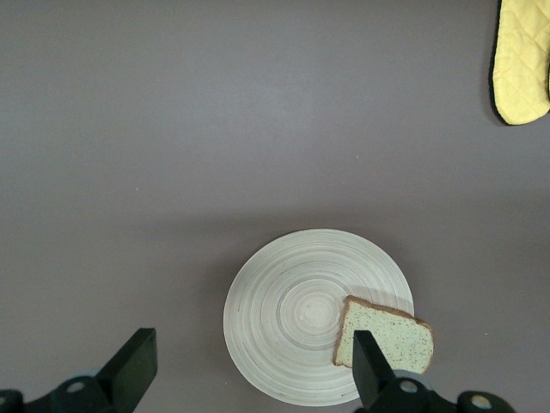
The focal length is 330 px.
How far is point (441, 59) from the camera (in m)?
0.495
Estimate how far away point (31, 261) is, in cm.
52.5
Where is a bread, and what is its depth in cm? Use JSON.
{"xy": [404, 337], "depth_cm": 50.8}
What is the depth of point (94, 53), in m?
0.477
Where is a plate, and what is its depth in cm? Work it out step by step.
Position in the image: (289, 292)
Opposite edges: (260, 390), (363, 238)
Apparent span = sqrt((363 - 260)^2 + (390 - 238)^2) = 184 px
True span ≈ 30.2 cm
Distance from the camera = focal length * true span / apparent span = 330 * 30.2 / 184 = 54.2 cm
